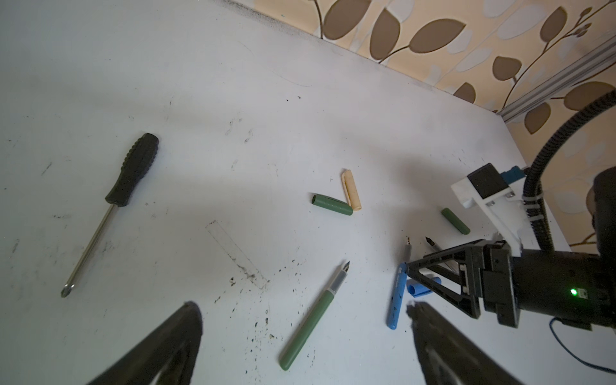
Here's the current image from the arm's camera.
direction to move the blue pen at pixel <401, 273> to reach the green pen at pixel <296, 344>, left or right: left
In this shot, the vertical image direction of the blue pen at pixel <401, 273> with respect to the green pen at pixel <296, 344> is up.
